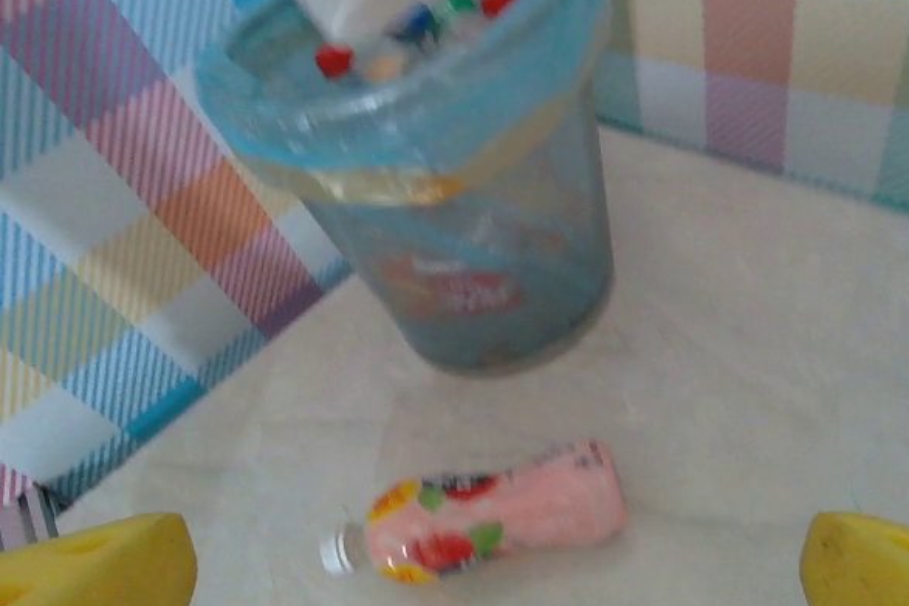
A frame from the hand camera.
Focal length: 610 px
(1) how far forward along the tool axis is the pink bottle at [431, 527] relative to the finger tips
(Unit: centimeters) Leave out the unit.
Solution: 22.0
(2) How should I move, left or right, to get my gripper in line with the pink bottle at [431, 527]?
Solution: left
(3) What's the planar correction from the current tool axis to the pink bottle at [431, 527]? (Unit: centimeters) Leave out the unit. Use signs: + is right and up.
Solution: -3.9, -21.9
